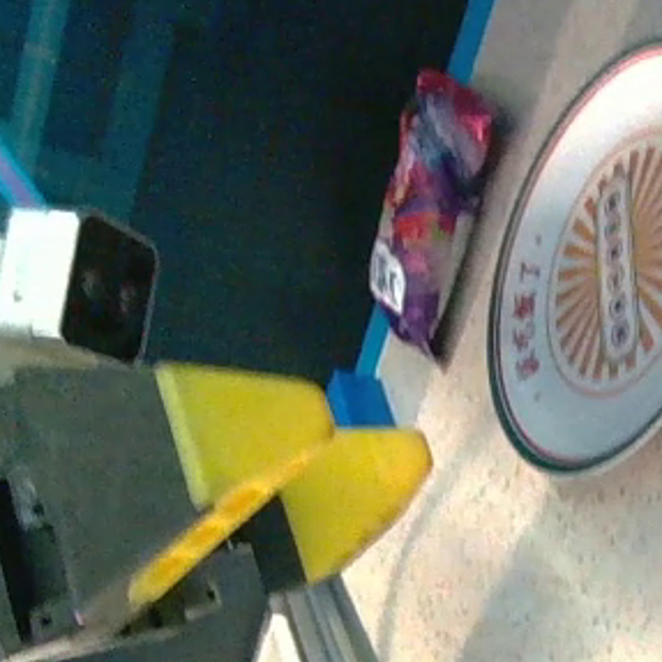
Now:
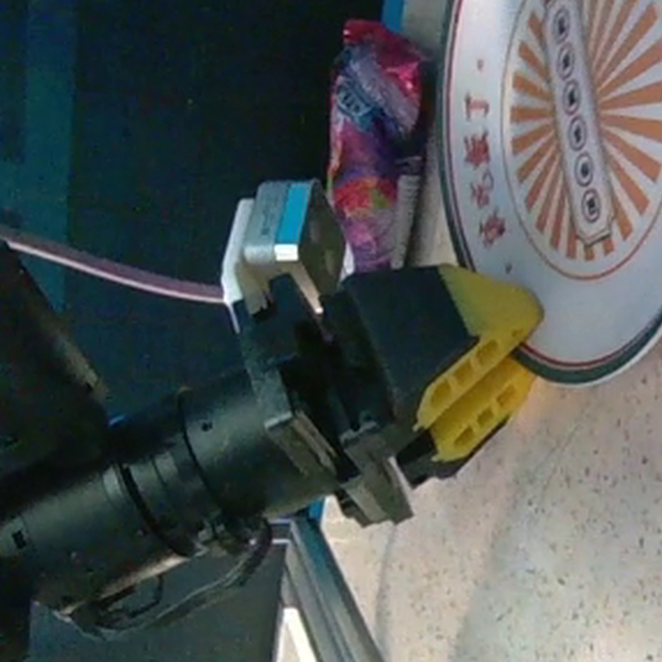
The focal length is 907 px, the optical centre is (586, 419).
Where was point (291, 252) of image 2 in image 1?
moved
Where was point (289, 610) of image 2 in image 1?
[277, 618]
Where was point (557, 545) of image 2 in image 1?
[583, 557]
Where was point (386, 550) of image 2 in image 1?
[397, 560]
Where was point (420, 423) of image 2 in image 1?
moved
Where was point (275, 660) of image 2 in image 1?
out of view
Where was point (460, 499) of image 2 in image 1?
[484, 515]
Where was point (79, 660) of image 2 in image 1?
hidden
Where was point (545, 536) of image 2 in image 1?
[572, 549]
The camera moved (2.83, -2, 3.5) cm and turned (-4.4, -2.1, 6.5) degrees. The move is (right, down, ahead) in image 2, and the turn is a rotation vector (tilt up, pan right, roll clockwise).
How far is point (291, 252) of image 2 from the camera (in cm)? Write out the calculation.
Match in image 1: it moved, so can't triangulate
Depth by eye ~ 33.9 cm
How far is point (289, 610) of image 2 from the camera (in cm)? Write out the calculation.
Match in image 1: (277, 618)
Lens distortion: small
With the camera's turn undone = (277, 618) rotated by (4.4, 2.1, -6.5) degrees = (338, 575)
Disparity in x = 338 - 289 = 49 px
Pixels from centre = 338 - 586 = -248 px
Depth = (focal length * move right - pixels from centre * move ahead) / disparity = (907 * 2.83 - (-248) * 3.5) / 49 = (2566.81 - (-868)) / 49 = 3434.81 / 49 = 70.1 cm
